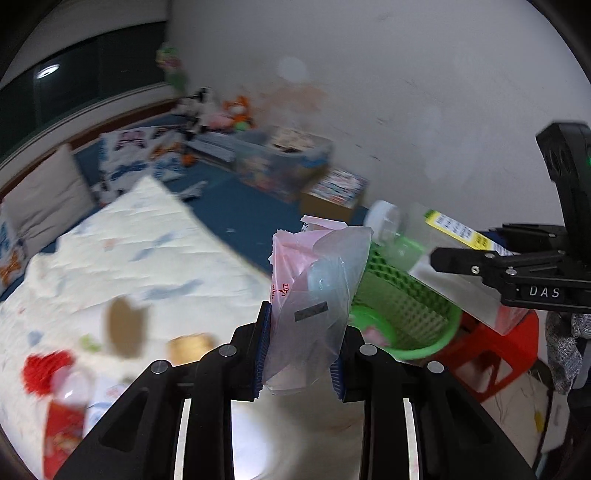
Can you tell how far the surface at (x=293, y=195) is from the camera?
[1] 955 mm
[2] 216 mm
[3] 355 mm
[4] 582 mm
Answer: [1]
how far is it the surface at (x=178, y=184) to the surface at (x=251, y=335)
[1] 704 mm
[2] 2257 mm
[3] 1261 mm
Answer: [3]
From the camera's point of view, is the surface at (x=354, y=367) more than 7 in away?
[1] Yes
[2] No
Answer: [2]
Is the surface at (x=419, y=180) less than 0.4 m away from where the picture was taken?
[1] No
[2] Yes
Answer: [1]
